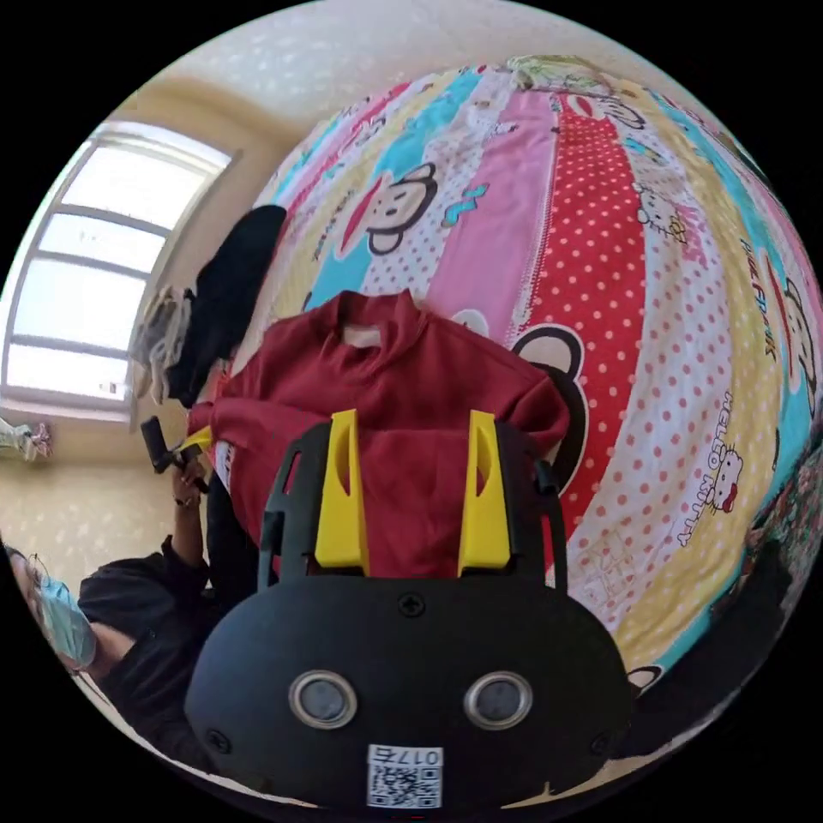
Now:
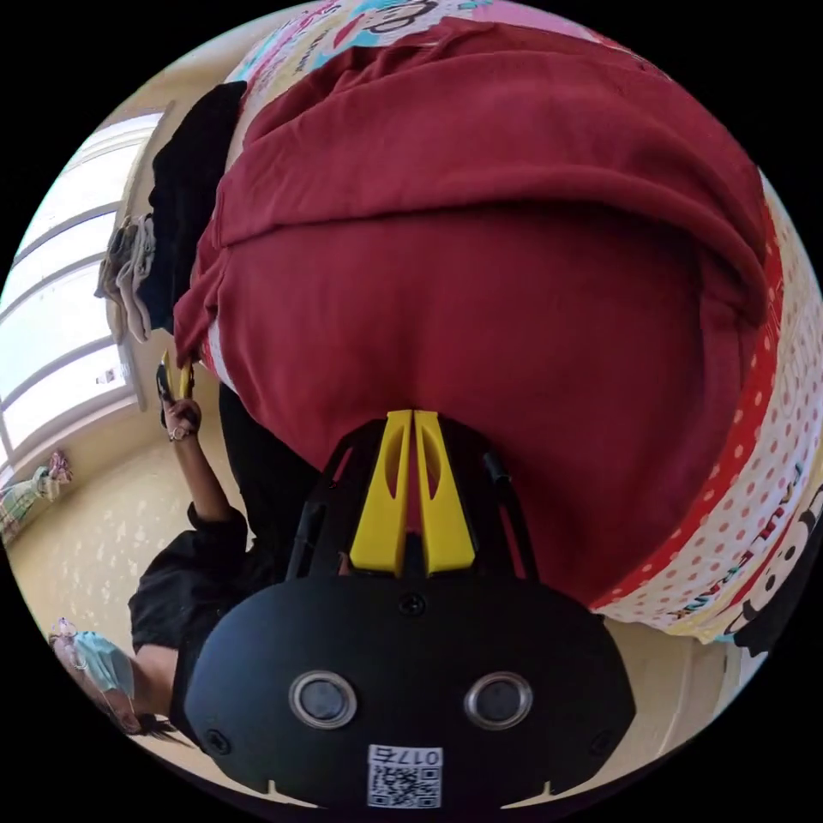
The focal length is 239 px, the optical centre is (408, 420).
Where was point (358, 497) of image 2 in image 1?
moved
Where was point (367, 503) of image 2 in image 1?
moved
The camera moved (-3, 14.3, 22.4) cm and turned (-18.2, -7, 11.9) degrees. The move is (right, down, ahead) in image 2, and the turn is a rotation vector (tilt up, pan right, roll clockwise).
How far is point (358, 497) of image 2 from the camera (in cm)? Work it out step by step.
Same point in image 1: it moved, so can't triangulate
Depth ≈ 7.6 cm
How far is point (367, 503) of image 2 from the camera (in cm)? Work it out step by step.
Same point in image 1: it moved, so can't triangulate
Depth ≈ 7.4 cm
